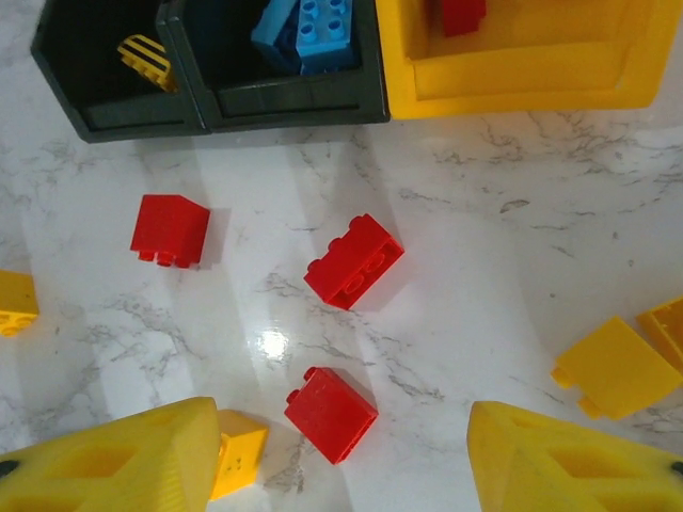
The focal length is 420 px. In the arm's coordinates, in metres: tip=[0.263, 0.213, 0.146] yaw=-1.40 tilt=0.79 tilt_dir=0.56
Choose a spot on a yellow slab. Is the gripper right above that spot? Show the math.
Yellow slab: at (615, 369)
Going straight down, the gripper lands at: (440, 401)
Error right in the image ≈ 0.075 m
Error up in the image ≈ 0.015 m
Image right, in the arm's axes = (cos(yaw), sin(yaw)) = (cos(-1.40), sin(-1.40)) = (0.170, -0.985)
Image up, in the arm's axes = (-sin(yaw), cos(yaw)) = (0.985, 0.170)
Move = error right * image right + error up * image up = 0.075 * (0.170, -0.985) + 0.015 * (0.985, 0.170) = (0.028, -0.071) m
Target = tip + move = (0.263, 0.213) + (0.028, -0.071) = (0.291, 0.142) m
Distance to move = sqrt(0.028^2 + (-0.071)^2) = 0.076 m
Lined up (within 0.02 m)? 0.076 >= 0.02, so no
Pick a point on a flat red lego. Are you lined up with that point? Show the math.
Flat red lego: at (331, 415)
Going straight down, the gripper lands at: (440, 401)
Error right in the image ≈ -0.052 m
Error up in the image ≈ -0.006 m
Image right, in the arm's axes = (cos(yaw), sin(yaw)) = (cos(-1.40), sin(-1.40)) = (0.170, -0.985)
Image up, in the arm's axes = (-sin(yaw), cos(yaw)) = (0.985, 0.170)
Move = error right * image right + error up * image up = -0.052 * (0.170, -0.985) + (-0.006) * (0.985, 0.170) = (-0.015, 0.050) m
Target = tip + move = (0.263, 0.213) + (-0.015, 0.050) = (0.248, 0.263) m
Distance to move = sqrt((-0.015)^2 + 0.050^2) = 0.052 m
Lined up (within 0.02 m)? 0.052 >= 0.02, so no
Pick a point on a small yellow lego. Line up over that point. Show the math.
Small yellow lego: at (237, 453)
Going straight down, the gripper lands at: (440, 401)
Error right in the image ≈ -0.100 m
Error up in the image ≈ -0.026 m
Image right, in the arm's axes = (cos(yaw), sin(yaw)) = (cos(-1.40), sin(-1.40)) = (0.170, -0.985)
Image up, in the arm's axes = (-sin(yaw), cos(yaw)) = (0.985, 0.170)
Move = error right * image right + error up * image up = -0.100 * (0.170, -0.985) + (-0.026) * (0.985, 0.170) = (-0.043, 0.094) m
Target = tip + move = (0.263, 0.213) + (-0.043, 0.094) = (0.220, 0.307) m
Distance to move = sqrt((-0.043)^2 + 0.094^2) = 0.103 m
Lined up already (within 0.02 m)? 0.103 >= 0.02, so no
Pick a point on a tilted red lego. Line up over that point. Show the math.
Tilted red lego: at (353, 261)
Going straight down, the gripper lands at: (440, 401)
Error right in the image ≈ -0.033 m
Error up in the image ≈ 0.068 m
Image right, in the arm's axes = (cos(yaw), sin(yaw)) = (cos(-1.40), sin(-1.40)) = (0.170, -0.985)
Image up, in the arm's axes = (-sin(yaw), cos(yaw)) = (0.985, 0.170)
Move = error right * image right + error up * image up = -0.033 * (0.170, -0.985) + 0.068 * (0.985, 0.170) = (0.061, 0.044) m
Target = tip + move = (0.263, 0.213) + (0.061, 0.044) = (0.324, 0.257) m
Distance to move = sqrt(0.061^2 + 0.044^2) = 0.075 m
Lined up already (within 0.02 m)? 0.075 >= 0.02, so no
